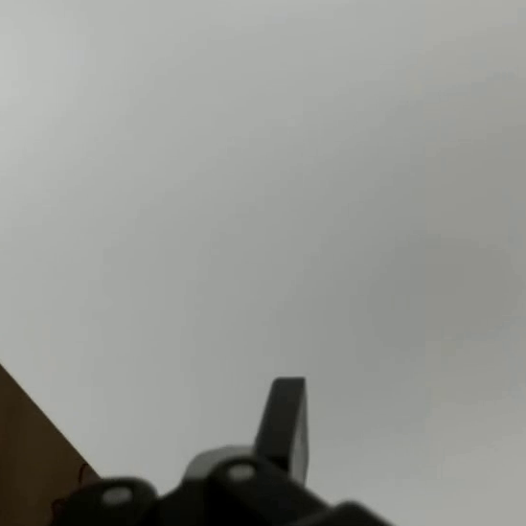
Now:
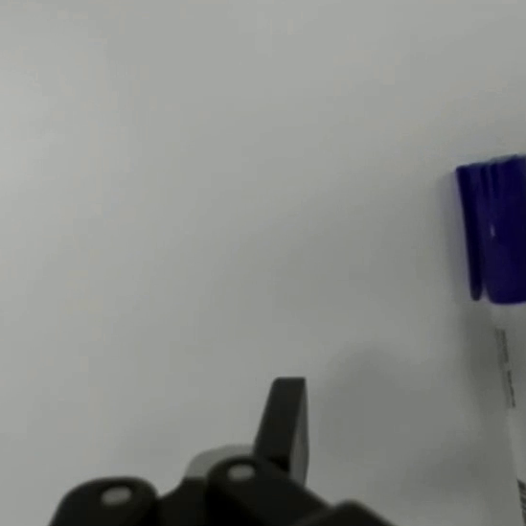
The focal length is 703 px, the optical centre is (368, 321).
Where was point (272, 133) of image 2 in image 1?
[493, 93]
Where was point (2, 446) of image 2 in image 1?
[344, 251]
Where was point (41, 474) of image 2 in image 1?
[362, 264]
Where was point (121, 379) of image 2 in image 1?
[408, 213]
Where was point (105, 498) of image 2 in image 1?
on the gripper
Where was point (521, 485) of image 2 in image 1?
out of view
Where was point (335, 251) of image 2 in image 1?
[517, 146]
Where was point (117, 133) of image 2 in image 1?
[422, 95]
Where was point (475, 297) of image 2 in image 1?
out of view
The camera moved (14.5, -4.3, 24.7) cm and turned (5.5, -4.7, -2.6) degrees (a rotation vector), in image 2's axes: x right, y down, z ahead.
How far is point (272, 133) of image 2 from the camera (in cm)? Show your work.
In image 1: (493, 93)
Lens distortion: small
Corrected for the turn = (493, 93) rotated by (-5.5, 4.7, 2.6) degrees = (558, 169)
Shift in x = 558 − 272 = 286 px
Pixels from centre = 558 − 368 = 190 px
Depth = (focal length × move right − pixels from centre × move ahead) ÷ shift = (703 × 14.5 − 190 × 24.7) ÷ 286 = (10193.5 − 4693) ÷ 286 = 5500.5 ÷ 286 = 19.2 cm
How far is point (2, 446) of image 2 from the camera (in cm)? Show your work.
In image 1: (344, 251)
Lens distortion: small
Corrected for the turn = (344, 251) rotated by (-5.5, 4.7, 2.6) degrees = (403, 319)
Shift in x = 403 − 2 = 401 px
Pixels from centre = 403 − 368 = 35 px
Depth = (focal length × move right − pixels from centre × move ahead) ÷ shift = (703 × 14.5 − 35 × 24.7) ÷ 401 = (10193.5 − 864.5) ÷ 401 = 9329 ÷ 401 = 23.3 cm
